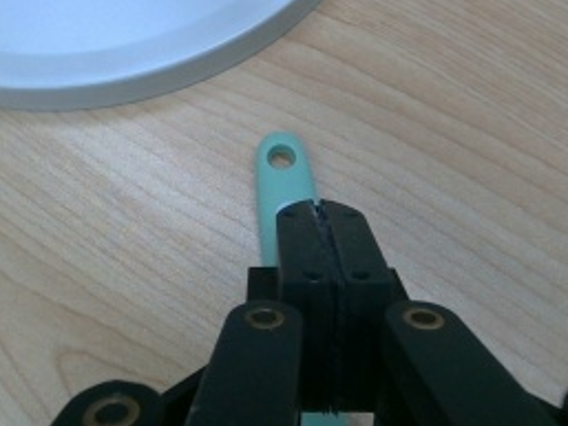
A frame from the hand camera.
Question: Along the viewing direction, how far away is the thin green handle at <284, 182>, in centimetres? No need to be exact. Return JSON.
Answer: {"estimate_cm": 14}

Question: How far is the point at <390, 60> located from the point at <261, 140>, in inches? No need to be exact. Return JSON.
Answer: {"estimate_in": 2}

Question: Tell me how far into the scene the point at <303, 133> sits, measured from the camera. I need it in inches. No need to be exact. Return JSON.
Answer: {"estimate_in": 6}

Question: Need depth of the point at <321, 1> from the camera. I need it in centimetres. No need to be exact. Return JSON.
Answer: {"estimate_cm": 16}

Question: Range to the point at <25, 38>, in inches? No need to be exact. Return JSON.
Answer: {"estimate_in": 6}

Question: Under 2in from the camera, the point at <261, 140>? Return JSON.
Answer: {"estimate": false}

